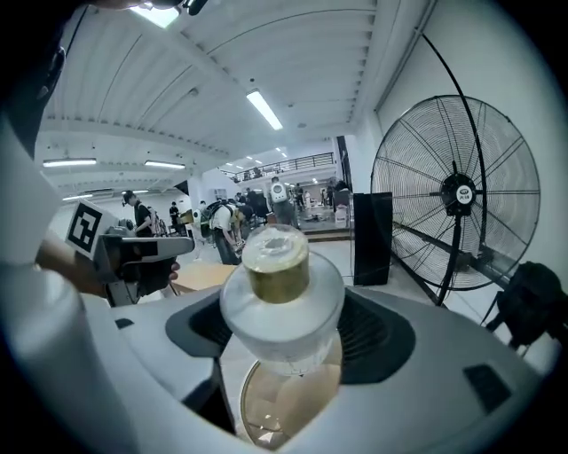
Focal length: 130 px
Q1. The spot at pixel (240, 154): less than 10 feet from camera? Return a boolean.
A1. False

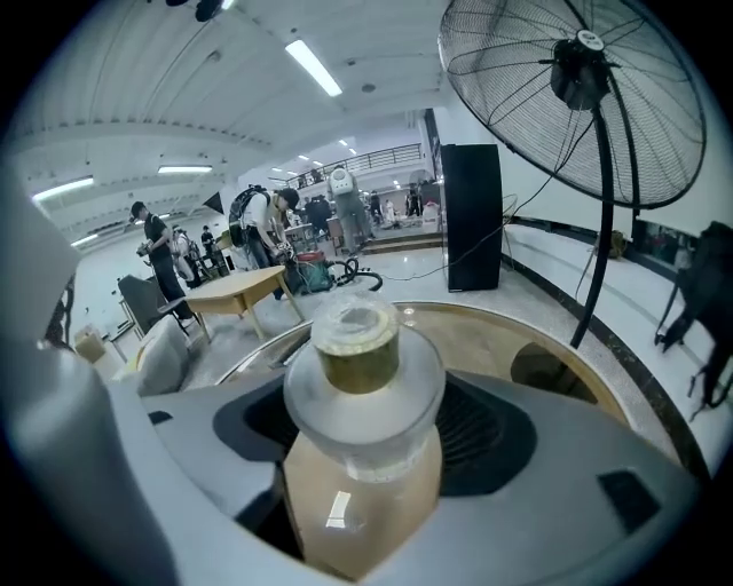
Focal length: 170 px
Q2. The spot at pixel (284, 323): less than 3.1 feet from camera? Return a boolean.
A2. False

